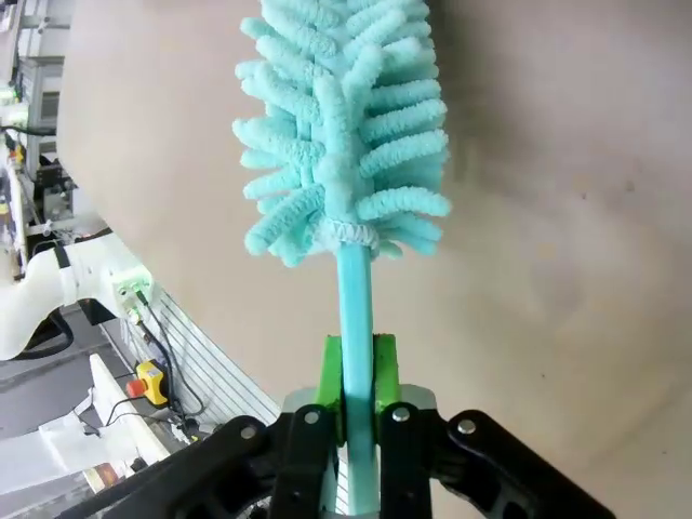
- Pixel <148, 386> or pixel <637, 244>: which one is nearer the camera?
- Pretty sure it's pixel <637, 244>.
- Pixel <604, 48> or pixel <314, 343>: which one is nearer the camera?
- Pretty sure it's pixel <604, 48>.
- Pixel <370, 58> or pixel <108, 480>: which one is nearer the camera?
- Pretty sure it's pixel <370, 58>.
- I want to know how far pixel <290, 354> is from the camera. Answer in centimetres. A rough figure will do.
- Approximately 32 cm.
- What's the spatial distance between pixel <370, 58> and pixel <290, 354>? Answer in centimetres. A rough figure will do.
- Somewhere around 26 cm.
